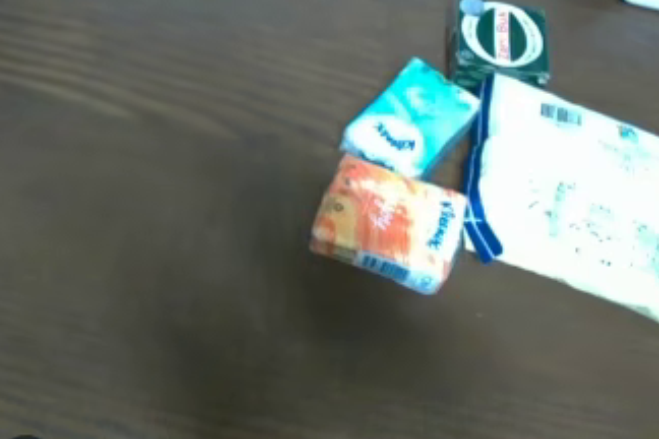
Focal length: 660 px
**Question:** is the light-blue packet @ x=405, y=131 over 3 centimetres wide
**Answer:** Yes

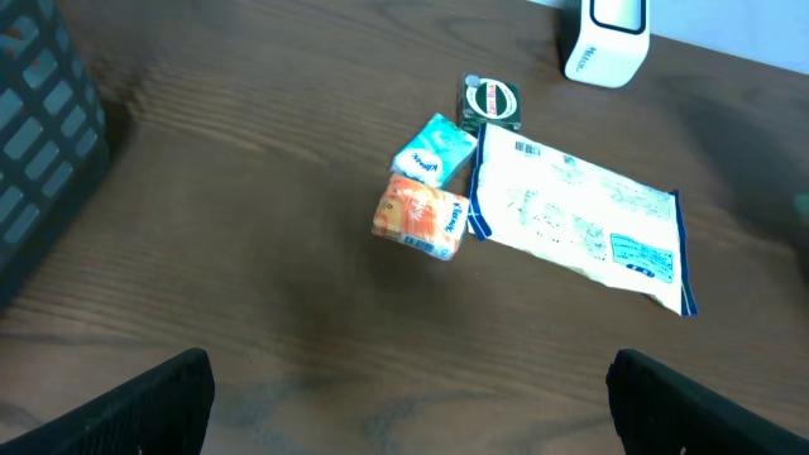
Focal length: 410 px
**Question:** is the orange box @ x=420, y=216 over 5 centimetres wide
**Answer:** Yes

